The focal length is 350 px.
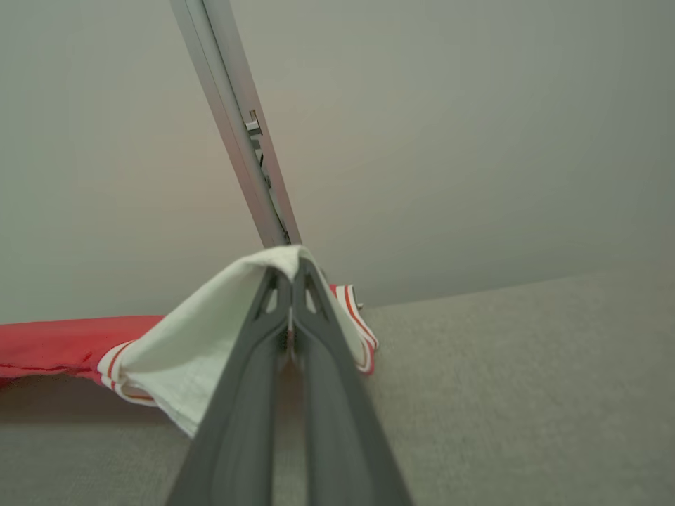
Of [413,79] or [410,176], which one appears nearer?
[413,79]

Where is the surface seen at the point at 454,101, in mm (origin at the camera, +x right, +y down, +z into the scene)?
(141, -185, 434)

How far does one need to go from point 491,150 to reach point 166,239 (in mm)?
497

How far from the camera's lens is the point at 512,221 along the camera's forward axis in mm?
529

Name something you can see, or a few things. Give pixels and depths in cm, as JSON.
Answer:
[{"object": "slanted metal rail", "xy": [241, 127], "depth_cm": 45.3}]

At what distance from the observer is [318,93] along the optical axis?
0.425 metres

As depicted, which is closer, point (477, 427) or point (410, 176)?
point (477, 427)

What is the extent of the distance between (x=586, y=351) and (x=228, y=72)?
17.54 inches

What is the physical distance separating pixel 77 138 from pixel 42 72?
0.293 ft

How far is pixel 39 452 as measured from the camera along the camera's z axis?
22.4cm

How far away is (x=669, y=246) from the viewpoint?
21.74 inches

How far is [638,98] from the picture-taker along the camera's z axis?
0.434 m

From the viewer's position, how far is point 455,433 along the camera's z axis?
19.7 centimetres

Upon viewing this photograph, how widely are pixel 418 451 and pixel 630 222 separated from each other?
0.527 meters

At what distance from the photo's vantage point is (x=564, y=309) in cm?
26.7

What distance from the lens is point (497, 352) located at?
0.243 metres

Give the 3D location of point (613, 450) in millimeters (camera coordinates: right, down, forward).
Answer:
(135, 97, 179)

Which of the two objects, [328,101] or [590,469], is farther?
[328,101]
